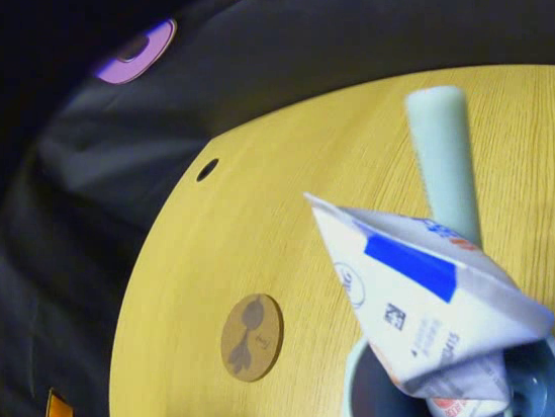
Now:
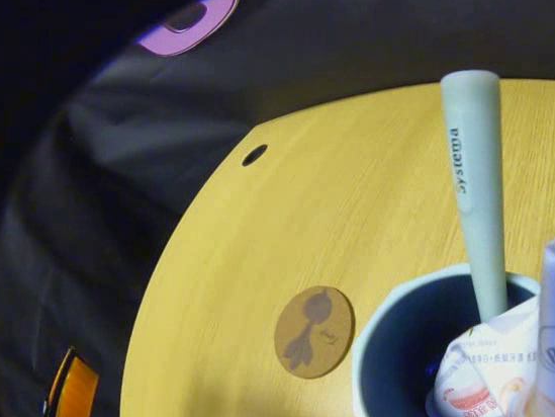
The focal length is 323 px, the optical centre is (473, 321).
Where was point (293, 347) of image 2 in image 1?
[236, 353]
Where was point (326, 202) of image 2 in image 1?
[263, 211]
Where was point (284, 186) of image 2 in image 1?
[230, 199]
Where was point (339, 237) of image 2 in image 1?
[272, 244]
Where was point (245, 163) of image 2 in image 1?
[199, 178]
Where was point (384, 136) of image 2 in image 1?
[317, 140]
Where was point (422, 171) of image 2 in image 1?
[345, 172]
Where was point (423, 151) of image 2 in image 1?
[348, 151]
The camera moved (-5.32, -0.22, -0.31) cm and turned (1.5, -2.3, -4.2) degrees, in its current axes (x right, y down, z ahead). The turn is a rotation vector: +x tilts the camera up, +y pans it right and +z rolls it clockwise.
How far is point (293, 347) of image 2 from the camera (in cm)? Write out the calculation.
Same point in image 1: (236, 353)
Lens distortion: too large to triangulate
Depth ≈ 24.8 cm
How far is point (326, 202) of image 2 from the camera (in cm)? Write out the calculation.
Same point in image 1: (263, 211)
Lens distortion: too large to triangulate
Depth ≈ 30.1 cm
